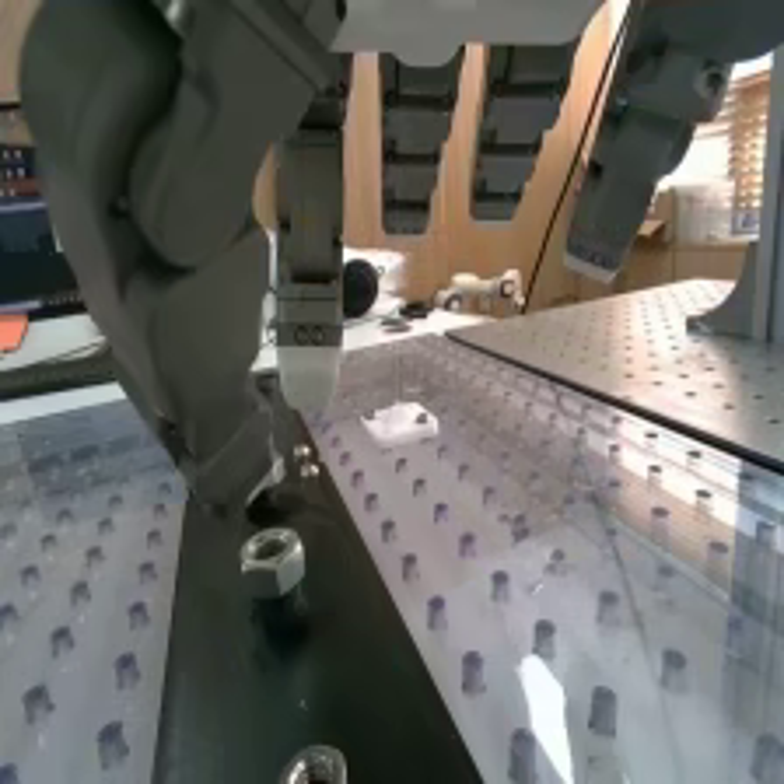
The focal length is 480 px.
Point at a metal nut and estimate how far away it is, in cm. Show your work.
Position in the image: (274, 558)
Endpoints: (243, 563), (302, 563)
Size in the image = 302 - 243 = 59 px
Real size ≈ 1.8 cm
Depth = focal length × real size / size in the image = 480 × 1.8 / 59 = 14.6 cm
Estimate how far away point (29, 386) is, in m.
0.807
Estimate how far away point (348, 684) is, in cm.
12.5
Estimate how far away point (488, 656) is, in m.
0.140
